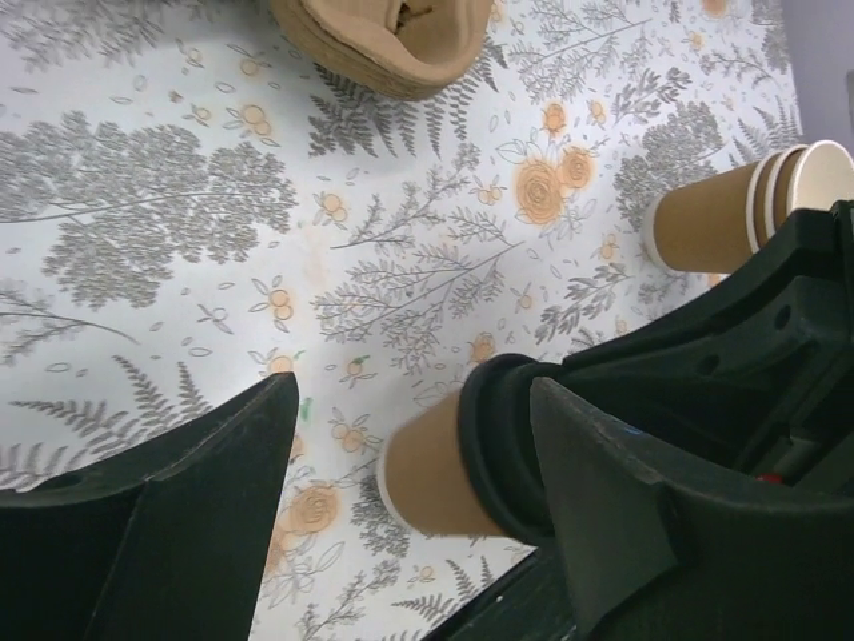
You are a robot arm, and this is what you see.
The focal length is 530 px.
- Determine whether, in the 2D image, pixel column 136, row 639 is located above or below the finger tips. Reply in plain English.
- In the 2D image, pixel column 136, row 639 is below the finger tips.
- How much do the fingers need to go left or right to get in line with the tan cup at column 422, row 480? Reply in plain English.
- To be in line with the tan cup at column 422, row 480, the fingertips should slide 4 mm right.
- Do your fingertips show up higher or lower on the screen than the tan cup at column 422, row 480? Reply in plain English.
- The fingertips are higher in the image.
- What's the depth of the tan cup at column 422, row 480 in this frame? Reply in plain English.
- The distance between the lens and the tan cup at column 422, row 480 is 251 mm.
